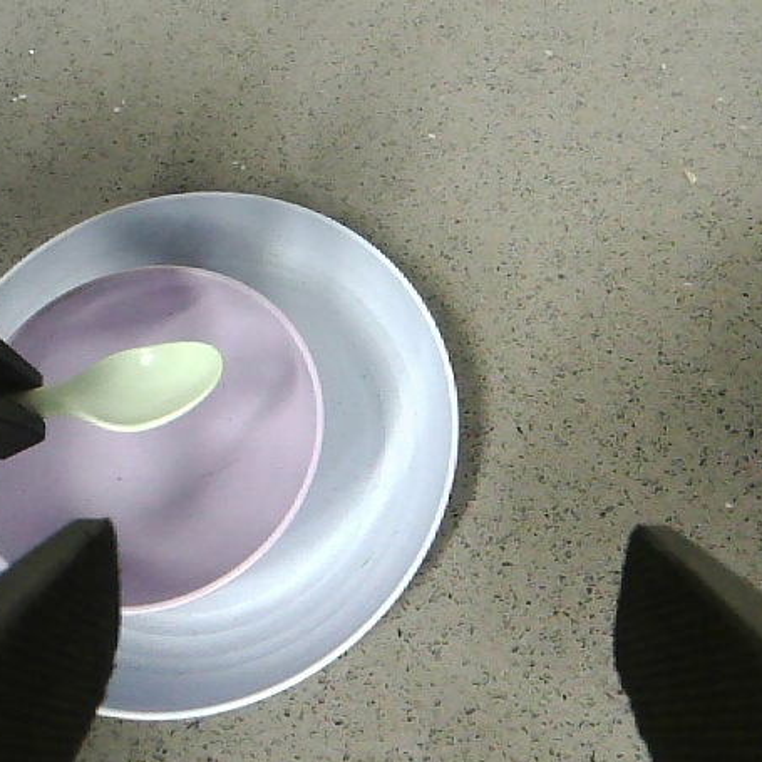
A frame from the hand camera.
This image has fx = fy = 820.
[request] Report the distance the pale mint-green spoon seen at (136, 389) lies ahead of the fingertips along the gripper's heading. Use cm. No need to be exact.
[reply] To be level with the pale mint-green spoon seen at (136, 389), the gripper must still advance 18 cm.
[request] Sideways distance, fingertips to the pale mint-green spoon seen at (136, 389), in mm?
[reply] For the fingers to line up with the pale mint-green spoon seen at (136, 389), the hand should shift 85 mm left.
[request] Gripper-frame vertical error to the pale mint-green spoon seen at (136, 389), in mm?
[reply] The gripper's vertical error to the pale mint-green spoon seen at (136, 389), expressed in its own frame, is 42 mm down.
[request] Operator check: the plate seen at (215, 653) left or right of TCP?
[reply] From the hand's current position, the plate seen at (215, 653) is to the left.
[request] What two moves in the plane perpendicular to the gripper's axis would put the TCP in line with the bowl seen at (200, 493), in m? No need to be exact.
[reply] The sideways and vertical offset from the gripper's axis to the bowl seen at (200, 493) is 0.07 m left and 0.10 m down.
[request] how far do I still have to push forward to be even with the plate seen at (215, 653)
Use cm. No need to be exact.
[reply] The fingertips would come level with the plate seen at (215, 653) after a forward move of 15 cm.
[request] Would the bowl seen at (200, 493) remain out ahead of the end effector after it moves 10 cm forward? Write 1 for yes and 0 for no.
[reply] 1
